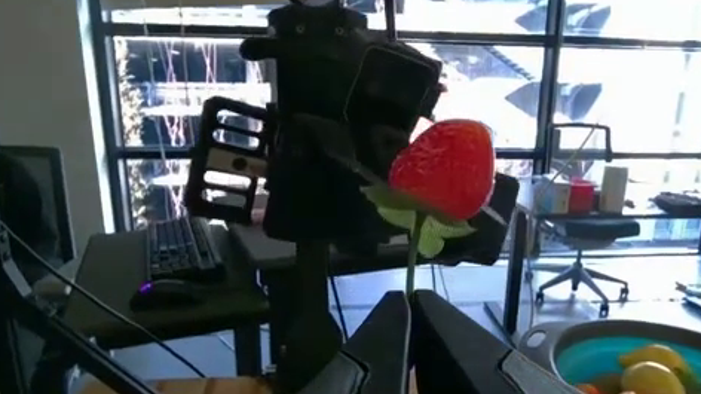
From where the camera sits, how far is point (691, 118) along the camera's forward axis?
3.538 meters

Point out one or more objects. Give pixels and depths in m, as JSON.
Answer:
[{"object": "toy strawberry", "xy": [446, 168], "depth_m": 0.103}]

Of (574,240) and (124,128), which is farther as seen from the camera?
(124,128)

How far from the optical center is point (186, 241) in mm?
1158

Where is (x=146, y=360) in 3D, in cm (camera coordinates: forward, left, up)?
(81.5, 34.7, -27.8)

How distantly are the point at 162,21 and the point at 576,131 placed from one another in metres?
2.944

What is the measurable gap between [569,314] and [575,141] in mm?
1254

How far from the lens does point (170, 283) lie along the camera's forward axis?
91.2 cm

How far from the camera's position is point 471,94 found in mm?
3559

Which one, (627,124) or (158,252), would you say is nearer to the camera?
(158,252)

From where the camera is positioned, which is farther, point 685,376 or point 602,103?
point 602,103

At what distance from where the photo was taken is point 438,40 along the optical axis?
11.414ft

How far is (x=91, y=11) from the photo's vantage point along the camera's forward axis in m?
3.224

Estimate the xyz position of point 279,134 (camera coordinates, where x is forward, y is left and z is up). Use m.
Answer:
(0.230, 0.033, 0.029)

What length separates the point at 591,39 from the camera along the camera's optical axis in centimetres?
345.4

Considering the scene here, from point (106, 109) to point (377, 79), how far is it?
3598 mm

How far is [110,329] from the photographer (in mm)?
784

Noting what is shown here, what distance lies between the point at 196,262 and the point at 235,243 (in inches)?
5.17
